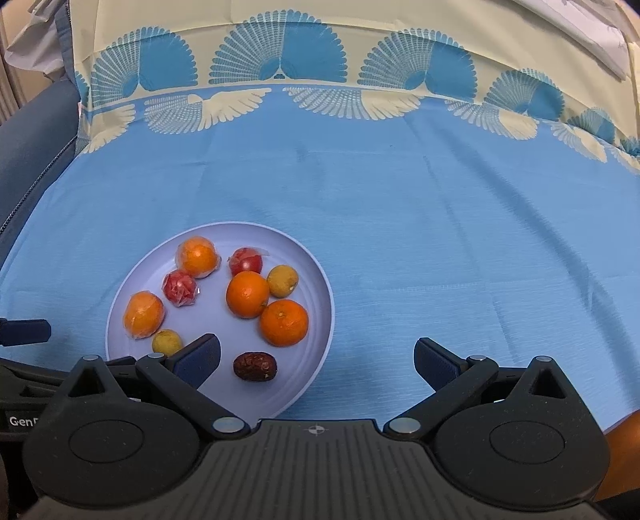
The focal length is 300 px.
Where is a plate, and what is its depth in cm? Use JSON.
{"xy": [252, 401], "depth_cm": 19.9}
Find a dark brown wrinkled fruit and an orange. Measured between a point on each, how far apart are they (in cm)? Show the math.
Dark brown wrinkled fruit: pixel (250, 365), depth ≈ 20.1 cm
Orange: pixel (285, 318), depth ≈ 21.4 cm
Offset across the image ≈ 4.1 cm
Depth offset = 21.4 − 20.1 = 1.3 cm
Straight-line distance = √(offset across the image² + depth offset²) = √(4.1² + 1.3²) = 4.3 cm
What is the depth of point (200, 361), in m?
0.111
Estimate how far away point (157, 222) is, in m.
0.324
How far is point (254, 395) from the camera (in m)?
0.201
